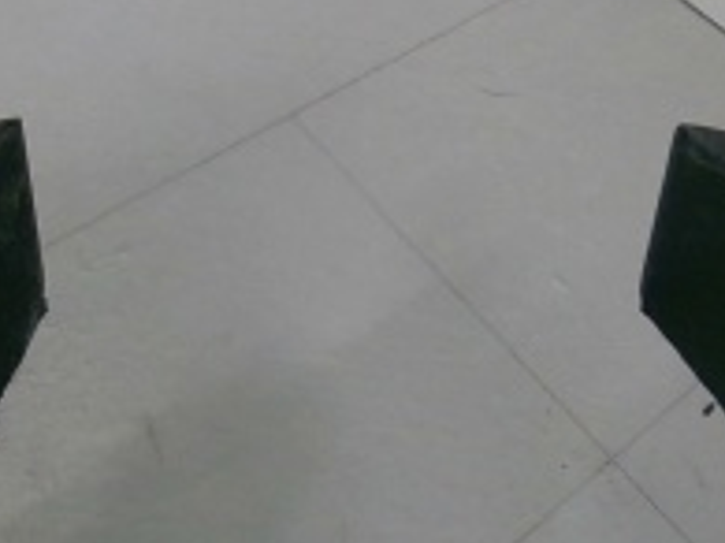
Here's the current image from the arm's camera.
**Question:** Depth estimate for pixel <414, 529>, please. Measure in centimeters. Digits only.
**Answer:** 13.1

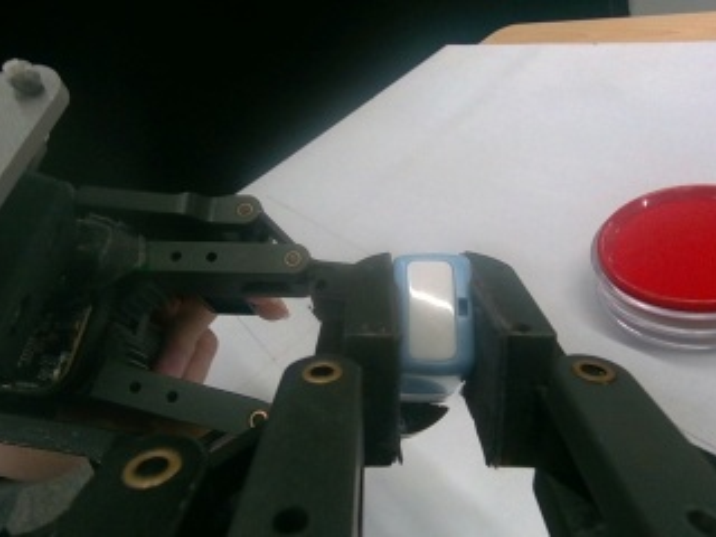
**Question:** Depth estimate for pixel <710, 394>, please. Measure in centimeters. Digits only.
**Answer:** 17.5

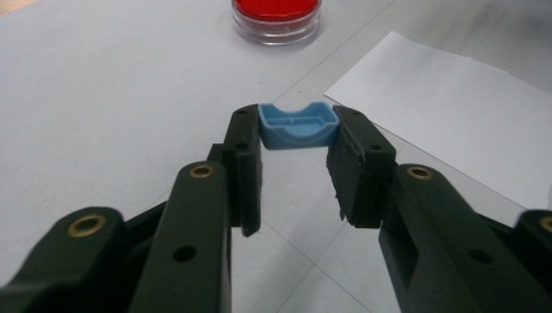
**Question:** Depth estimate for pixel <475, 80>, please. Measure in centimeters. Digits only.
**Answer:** 21.8

